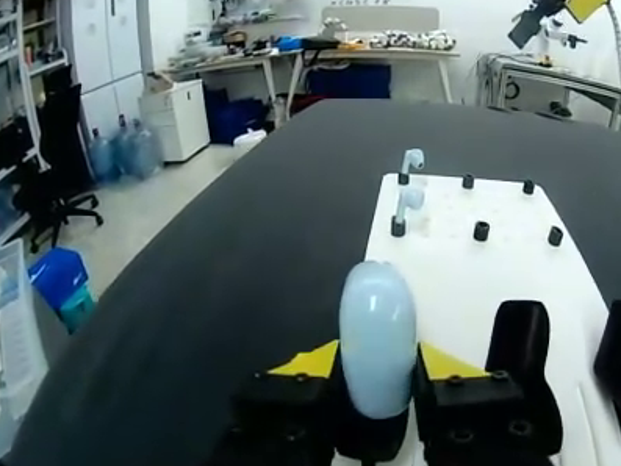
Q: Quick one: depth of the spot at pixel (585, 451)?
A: roughly 3.2 inches
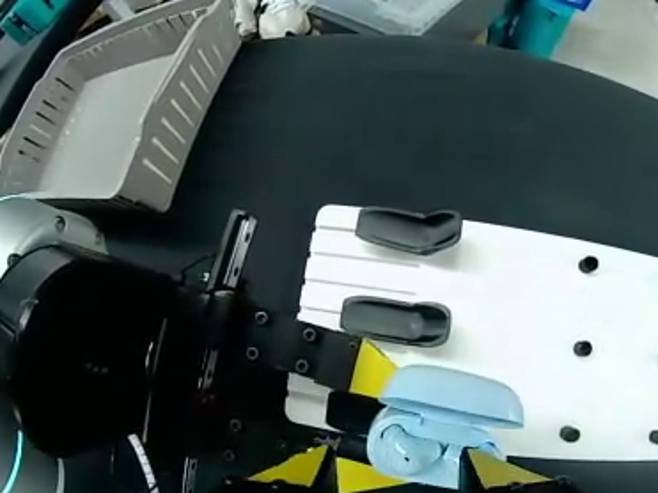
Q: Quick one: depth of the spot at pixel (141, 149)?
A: roughly 10.8 inches
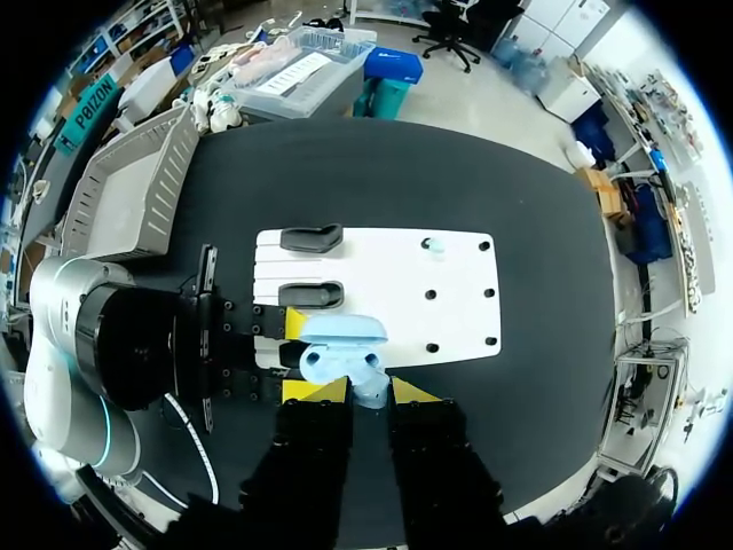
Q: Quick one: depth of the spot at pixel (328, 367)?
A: roughly 5.2 inches
